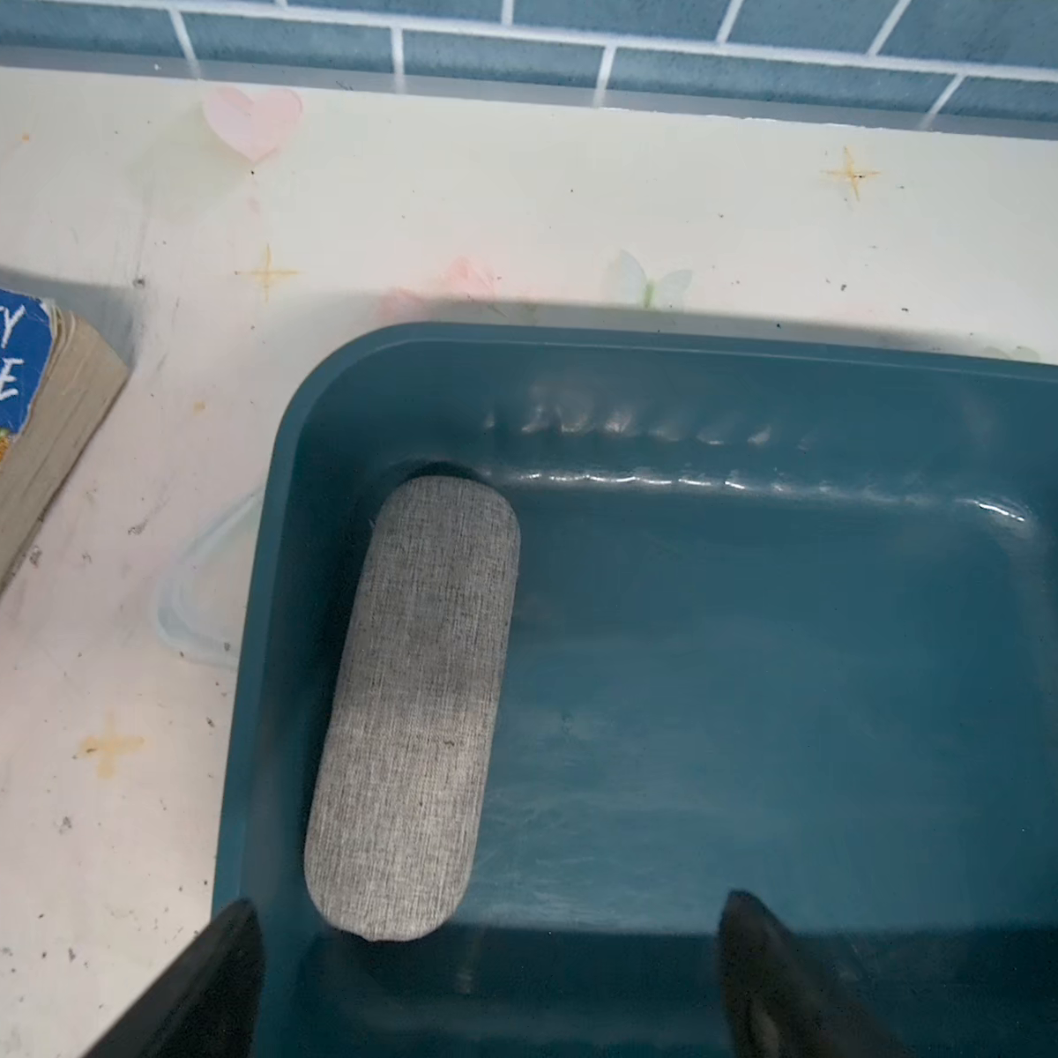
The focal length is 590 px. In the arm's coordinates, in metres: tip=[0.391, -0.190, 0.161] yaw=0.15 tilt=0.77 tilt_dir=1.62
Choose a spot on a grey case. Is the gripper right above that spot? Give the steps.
Grey case: pixel (399, 784)
Going straight down, the gripper lands at: (461, 826)
Error right in the picture ≈ -0.021 m
Error up in the picture ≈ 0.013 m
Picture right, in the arm's axes = (cos(yaw), sin(yaw)) = (cos(0.15), sin(0.15)) = (0.989, 0.149)
Picture up, in the arm's axes = (-sin(yaw), cos(yaw)) = (-0.149, 0.989)
Move = error right * picture right + error up * picture up = -0.021 * (0.989, 0.149) + 0.013 * (-0.149, 0.989) = (-0.023, 0.010) m
Target = tip + move = (0.391, -0.190) + (-0.023, 0.010) = (0.368, -0.180) m
Distance to move = sqrt((-0.023)^2 + 0.010^2) = 0.025 m
Lined up (within 0.02 m)? 0.025 >= 0.02, so no
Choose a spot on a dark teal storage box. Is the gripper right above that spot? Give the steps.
Dark teal storage box: pixel (911, 677)
Going straight down, the gripper lands at: (461, 826)
Error right in the picture ≈ 0.196 m
Error up in the picture ≈ 0.050 m
Picture right, in the arm's axes = (cos(yaw), sin(yaw)) = (cos(0.15), sin(0.15)) = (0.989, 0.149)
Picture up, in the arm's axes = (-sin(yaw), cos(yaw)) = (-0.149, 0.989)
Move = error right * picture right + error up * picture up = 0.196 * (0.989, 0.149) + 0.050 * (-0.149, 0.989) = (0.186, 0.079) m
Target = tip + move = (0.391, -0.190) + (0.186, 0.079) = (0.577, -0.111) m
Distance to move = sqrt(0.186^2 + 0.079^2) = 0.202 m
Lined up (within 0.02 m)? 0.202 >= 0.02, so no
